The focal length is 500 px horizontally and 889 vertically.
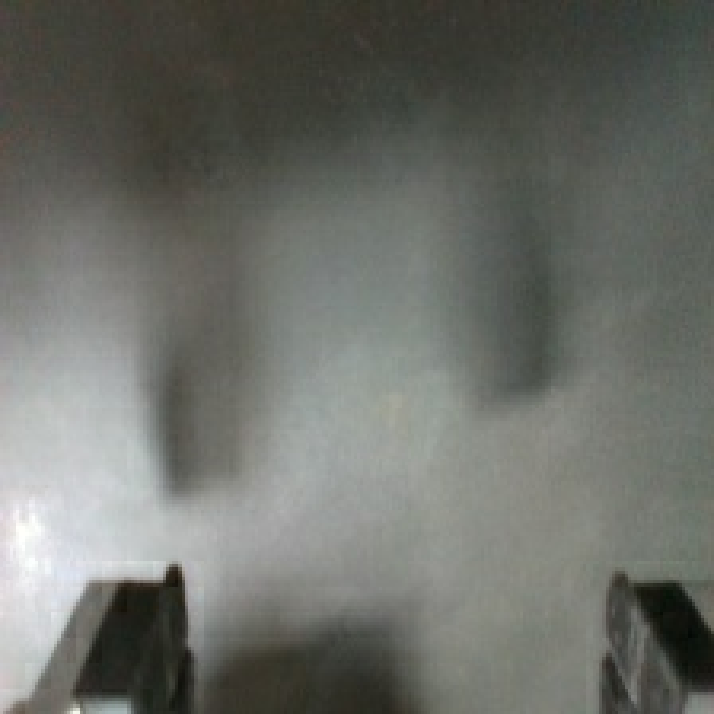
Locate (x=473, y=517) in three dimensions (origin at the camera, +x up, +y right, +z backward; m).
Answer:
(-0.019, 0.023, -0.104)

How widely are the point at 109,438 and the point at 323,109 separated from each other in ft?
0.160

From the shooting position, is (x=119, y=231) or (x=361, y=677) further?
(x=361, y=677)

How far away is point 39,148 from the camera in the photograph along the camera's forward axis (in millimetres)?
75

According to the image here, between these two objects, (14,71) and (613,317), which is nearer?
(14,71)

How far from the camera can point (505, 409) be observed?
3.89 inches

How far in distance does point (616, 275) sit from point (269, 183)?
0.065 m

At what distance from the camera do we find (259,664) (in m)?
0.105

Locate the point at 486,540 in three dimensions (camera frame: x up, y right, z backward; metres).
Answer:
(-0.022, 0.026, -0.106)

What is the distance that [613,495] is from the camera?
0.355 ft

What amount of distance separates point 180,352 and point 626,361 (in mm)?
85

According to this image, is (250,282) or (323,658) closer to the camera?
(250,282)

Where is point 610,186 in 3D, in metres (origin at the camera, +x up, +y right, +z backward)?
(0.017, 0.045, -0.091)

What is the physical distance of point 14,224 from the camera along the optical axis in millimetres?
77

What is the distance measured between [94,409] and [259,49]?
44 millimetres

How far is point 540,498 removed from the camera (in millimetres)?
105

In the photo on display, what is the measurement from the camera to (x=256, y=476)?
0.308ft

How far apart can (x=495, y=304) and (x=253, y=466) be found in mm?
48

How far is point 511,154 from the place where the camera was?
0.086 m

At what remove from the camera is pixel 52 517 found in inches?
3.53
